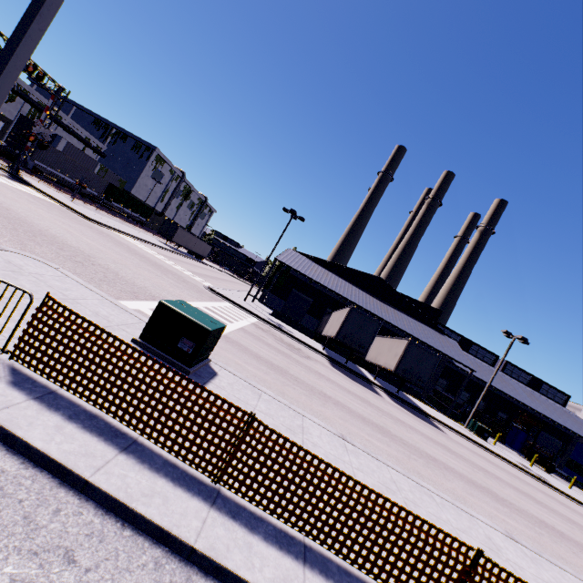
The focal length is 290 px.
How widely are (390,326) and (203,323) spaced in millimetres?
33814

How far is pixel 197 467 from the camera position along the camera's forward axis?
3.80 metres

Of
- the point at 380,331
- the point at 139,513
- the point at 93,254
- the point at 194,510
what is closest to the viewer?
the point at 139,513

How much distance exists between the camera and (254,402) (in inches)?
273

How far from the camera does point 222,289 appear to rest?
2800cm

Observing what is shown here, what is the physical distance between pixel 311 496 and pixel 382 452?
6678 millimetres

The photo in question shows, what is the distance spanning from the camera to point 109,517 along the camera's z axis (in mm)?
2842

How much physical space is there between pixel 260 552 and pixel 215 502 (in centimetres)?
74

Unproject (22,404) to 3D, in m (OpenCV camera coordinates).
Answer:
(-3.09, 1.30, 3.34)

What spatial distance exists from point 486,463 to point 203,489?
20706mm

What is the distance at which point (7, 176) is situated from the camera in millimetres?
23625

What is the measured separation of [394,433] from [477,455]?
10.7 m

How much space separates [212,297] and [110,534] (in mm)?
19197

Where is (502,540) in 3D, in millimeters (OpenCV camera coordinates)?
(5129, 6060, 7090)

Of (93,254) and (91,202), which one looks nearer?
(93,254)

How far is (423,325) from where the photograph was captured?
117 ft

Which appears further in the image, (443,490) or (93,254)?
(93,254)

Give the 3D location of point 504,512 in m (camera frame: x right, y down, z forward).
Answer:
(7.48, 7.77, 10.26)

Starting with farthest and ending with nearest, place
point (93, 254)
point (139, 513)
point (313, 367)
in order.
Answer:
point (313, 367) > point (93, 254) > point (139, 513)

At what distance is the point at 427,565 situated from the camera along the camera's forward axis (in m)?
3.62

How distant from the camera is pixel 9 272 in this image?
252 inches

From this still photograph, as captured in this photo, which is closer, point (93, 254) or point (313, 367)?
point (93, 254)

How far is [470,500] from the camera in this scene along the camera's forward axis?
951 centimetres
